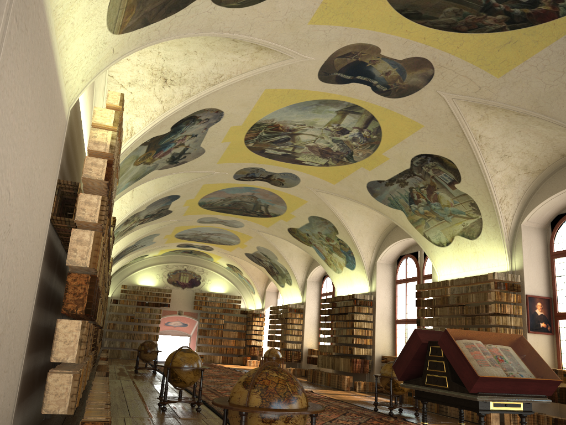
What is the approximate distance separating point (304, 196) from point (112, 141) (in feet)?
43.1

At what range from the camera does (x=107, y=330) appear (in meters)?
33.2

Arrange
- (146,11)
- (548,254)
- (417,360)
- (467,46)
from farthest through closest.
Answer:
(548,254)
(467,46)
(417,360)
(146,11)

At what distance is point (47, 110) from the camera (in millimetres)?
4490

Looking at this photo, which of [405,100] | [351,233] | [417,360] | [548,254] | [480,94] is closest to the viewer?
[417,360]

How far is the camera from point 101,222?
618cm

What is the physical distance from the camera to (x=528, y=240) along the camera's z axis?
1349 cm

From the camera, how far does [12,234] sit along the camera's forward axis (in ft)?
12.5

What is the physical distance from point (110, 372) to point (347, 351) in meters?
10.1

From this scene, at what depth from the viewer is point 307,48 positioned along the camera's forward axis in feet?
31.6

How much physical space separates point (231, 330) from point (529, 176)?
26.8 metres

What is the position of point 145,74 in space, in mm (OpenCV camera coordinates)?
(-2693, -2896, 9609)

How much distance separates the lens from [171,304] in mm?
34906

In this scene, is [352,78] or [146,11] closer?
[146,11]

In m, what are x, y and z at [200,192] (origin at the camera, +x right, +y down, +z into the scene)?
(-3.24, -1.18, 19.35)

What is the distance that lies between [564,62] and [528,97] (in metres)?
1.13

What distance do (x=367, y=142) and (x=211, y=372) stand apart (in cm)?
1542

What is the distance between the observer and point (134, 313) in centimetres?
3322

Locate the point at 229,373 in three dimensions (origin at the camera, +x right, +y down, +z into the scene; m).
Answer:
(-2.68, 7.57, 24.61)

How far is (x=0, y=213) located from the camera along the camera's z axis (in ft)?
11.0

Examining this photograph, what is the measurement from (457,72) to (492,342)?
20.2ft

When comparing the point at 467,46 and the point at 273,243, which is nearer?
the point at 467,46

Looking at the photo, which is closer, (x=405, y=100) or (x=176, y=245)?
(x=405, y=100)
